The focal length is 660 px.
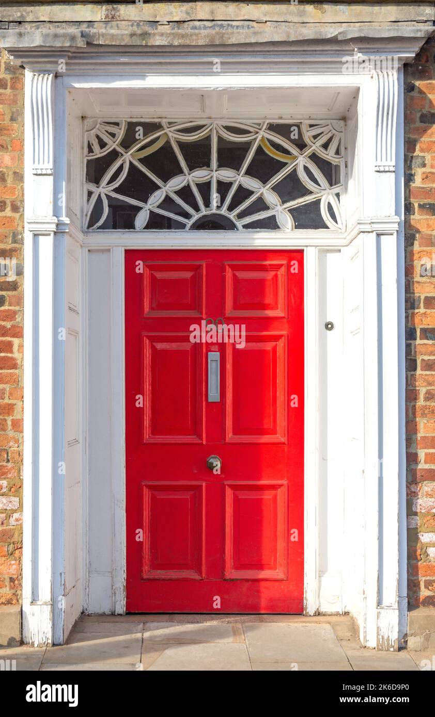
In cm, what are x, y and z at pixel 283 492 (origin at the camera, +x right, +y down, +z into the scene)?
(44, 89, 438)

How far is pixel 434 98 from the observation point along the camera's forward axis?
398 centimetres

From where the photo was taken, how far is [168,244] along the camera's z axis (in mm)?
4344

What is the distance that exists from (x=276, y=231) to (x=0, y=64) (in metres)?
1.96

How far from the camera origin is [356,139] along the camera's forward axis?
4.09 meters

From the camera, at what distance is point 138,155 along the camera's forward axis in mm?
4391

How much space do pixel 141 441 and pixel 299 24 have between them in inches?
108

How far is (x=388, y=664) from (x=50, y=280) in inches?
115

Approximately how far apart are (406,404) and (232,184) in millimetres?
1824

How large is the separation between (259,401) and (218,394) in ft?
0.91

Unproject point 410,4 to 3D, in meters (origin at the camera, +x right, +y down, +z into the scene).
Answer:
(1.15, -2.11, 3.92)

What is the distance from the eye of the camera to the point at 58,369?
3.93 metres

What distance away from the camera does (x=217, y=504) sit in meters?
4.37

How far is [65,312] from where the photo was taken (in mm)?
3945

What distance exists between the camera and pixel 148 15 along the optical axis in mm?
3920

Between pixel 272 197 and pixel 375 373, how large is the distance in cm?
139

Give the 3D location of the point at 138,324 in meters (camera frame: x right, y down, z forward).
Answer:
(-0.52, -0.22, 4.39)

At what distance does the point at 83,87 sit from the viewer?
3.92 meters
